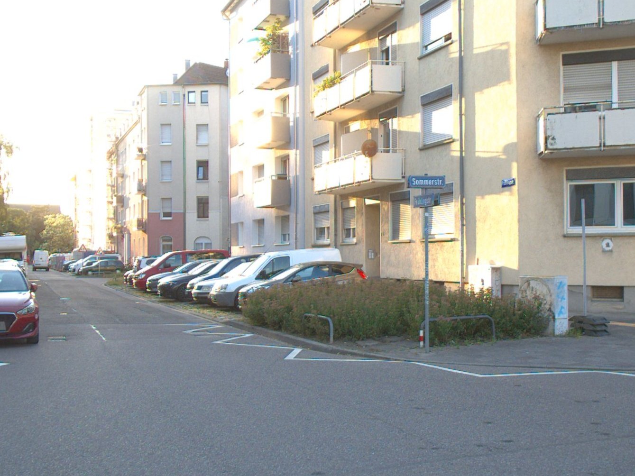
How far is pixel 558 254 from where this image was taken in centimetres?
1932

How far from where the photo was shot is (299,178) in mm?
34940

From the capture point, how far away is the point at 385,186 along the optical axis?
2695 centimetres

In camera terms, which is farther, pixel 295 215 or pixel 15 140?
pixel 15 140

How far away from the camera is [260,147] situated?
38.1 m

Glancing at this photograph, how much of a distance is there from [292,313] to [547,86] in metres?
8.73

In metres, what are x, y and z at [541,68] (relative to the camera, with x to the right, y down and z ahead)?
(5.78, -4.16, 19.52)

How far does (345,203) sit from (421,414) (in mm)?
23188

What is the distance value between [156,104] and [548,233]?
61.7 metres

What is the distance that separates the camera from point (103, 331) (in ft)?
56.9

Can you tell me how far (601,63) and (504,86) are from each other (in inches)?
97.8

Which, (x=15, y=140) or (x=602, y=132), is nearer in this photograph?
(x=602, y=132)

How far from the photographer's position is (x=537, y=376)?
10031mm

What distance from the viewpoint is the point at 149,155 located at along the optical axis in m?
75.9

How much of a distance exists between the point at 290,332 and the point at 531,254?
283 inches

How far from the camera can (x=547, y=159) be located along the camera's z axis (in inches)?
765

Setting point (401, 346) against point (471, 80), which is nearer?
point (401, 346)

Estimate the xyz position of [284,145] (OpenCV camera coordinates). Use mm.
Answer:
(-1579, -4236, 36862)

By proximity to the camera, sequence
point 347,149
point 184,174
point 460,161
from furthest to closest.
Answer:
point 184,174 > point 347,149 > point 460,161

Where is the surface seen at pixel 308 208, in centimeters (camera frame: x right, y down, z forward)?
(-41, -126, 3433)

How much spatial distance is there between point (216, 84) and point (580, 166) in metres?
59.4

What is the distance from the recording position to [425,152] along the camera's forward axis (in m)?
24.3

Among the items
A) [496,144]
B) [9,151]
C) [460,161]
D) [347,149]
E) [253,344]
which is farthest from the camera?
[9,151]
